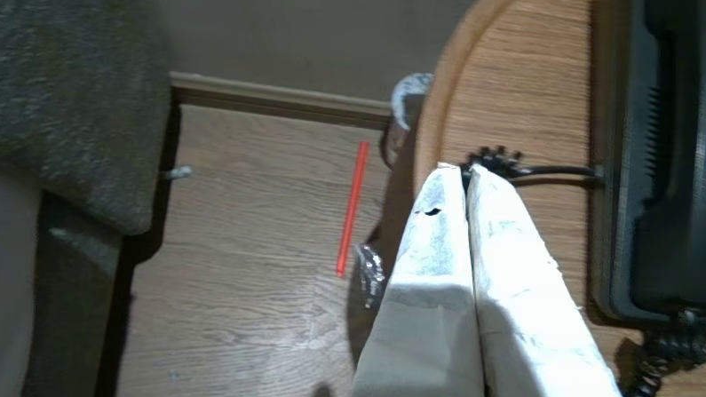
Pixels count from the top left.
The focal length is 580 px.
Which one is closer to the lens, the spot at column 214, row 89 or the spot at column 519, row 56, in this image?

spot at column 519, row 56

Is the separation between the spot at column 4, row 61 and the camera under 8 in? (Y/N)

N

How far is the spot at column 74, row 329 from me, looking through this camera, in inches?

24.8

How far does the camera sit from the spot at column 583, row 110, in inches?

13.7

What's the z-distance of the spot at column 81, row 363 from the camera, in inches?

26.1

